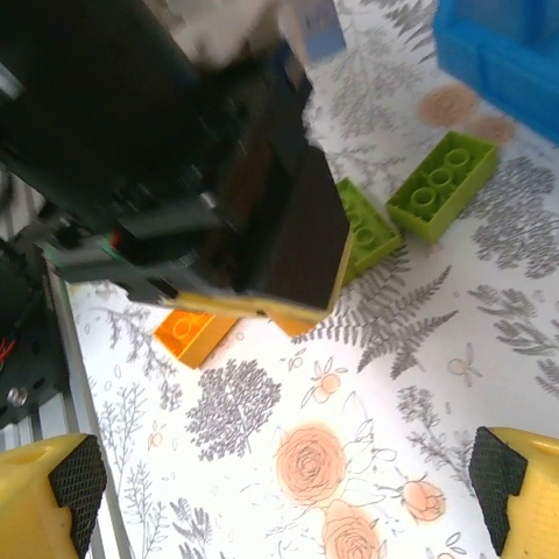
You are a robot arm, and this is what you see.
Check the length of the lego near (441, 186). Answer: It's 6.7 cm long.
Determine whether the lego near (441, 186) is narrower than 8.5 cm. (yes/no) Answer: Yes
